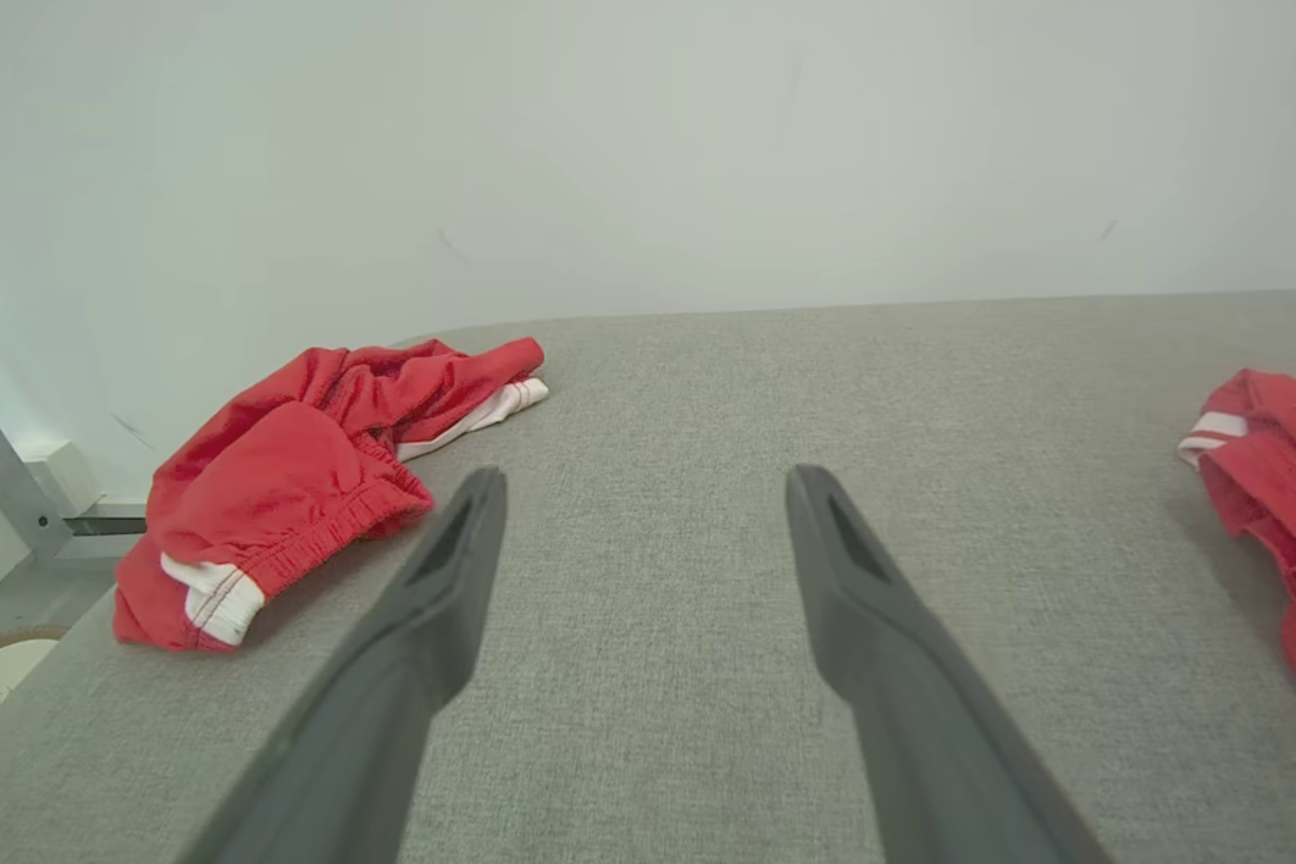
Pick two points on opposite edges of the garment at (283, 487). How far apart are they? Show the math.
Physical span ~ 19.4 cm
Edge pixels: (115, 607), (468, 356)
Apparent span = sqrt((468 - 115)**2 + (607 - 356)**2) = 433 px
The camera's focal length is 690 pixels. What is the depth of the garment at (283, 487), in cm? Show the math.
Distance from the camera = focal length * physical span / apparent span = 690 * 19.4 / 433 = 30.9 cm
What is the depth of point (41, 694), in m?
0.27
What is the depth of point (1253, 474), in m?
0.23
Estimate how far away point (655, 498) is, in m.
0.30
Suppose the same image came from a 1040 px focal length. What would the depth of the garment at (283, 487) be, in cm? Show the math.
Distance from the camera = focal length * physical span / apparent span = 1040 * 19.4 / 433 = 46.6 cm
